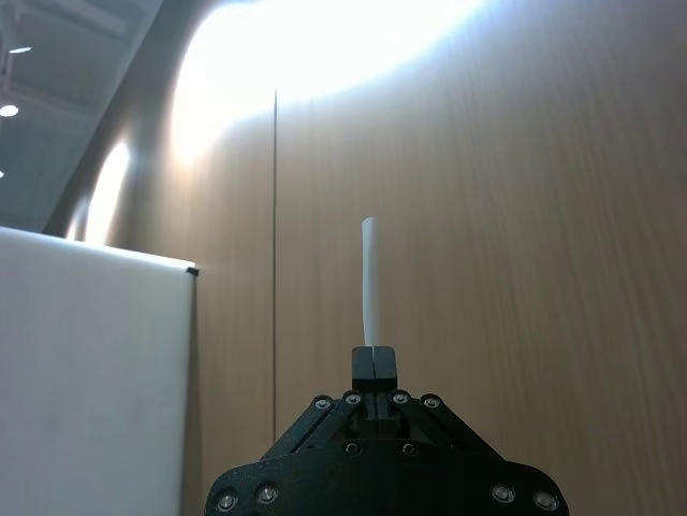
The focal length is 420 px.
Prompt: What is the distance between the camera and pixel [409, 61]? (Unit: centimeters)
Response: The depth is 59.1 cm.

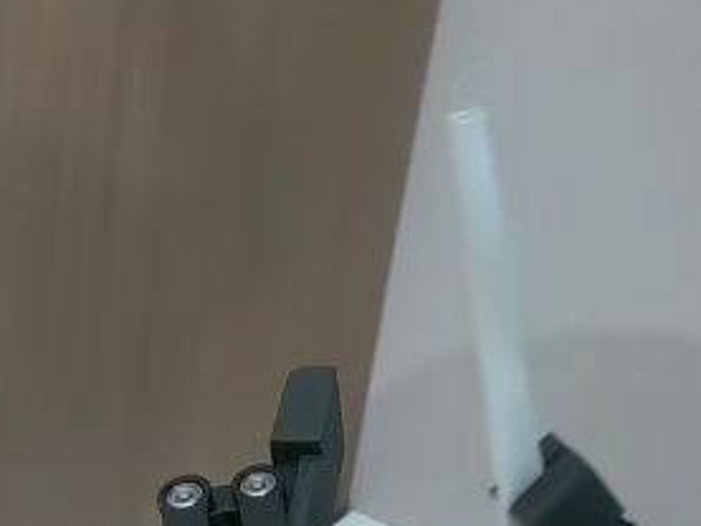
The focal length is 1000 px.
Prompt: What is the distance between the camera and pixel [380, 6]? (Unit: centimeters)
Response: The depth is 67.9 cm.

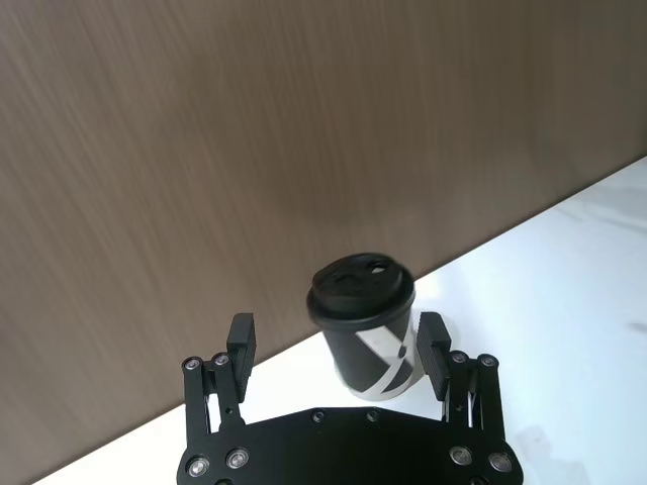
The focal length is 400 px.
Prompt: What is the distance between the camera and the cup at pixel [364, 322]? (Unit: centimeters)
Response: The depth is 28.7 cm.

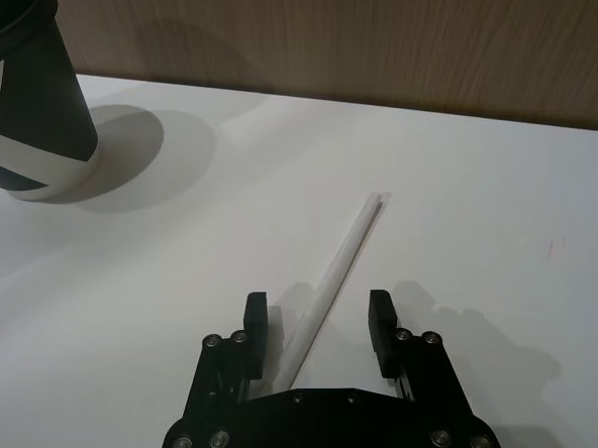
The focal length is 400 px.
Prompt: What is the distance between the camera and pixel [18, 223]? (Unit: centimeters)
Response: The depth is 22.2 cm.

